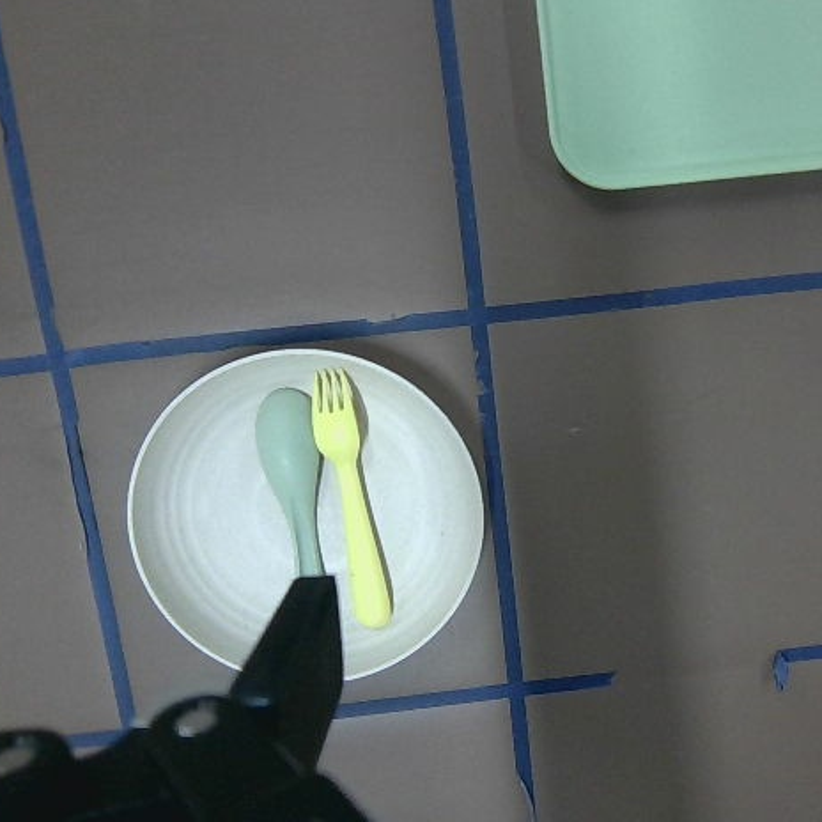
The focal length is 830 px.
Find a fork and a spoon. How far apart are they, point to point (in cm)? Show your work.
Fork: pixel (332, 401), depth ≈ 46.6 cm
Spoon: pixel (289, 457), depth ≈ 46.7 cm
Gap across the image ≈ 4.0 cm
Depth gap = 46.7 − 46.6 = 0.1 cm
Total distance = √(gap across the image² + depth gap²) = √(4.0² + 0.1²) = 4.0 cm
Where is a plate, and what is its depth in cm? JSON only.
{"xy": [211, 537], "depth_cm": 48.7}
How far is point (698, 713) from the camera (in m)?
0.529
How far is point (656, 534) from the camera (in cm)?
50.6
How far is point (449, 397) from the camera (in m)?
0.484
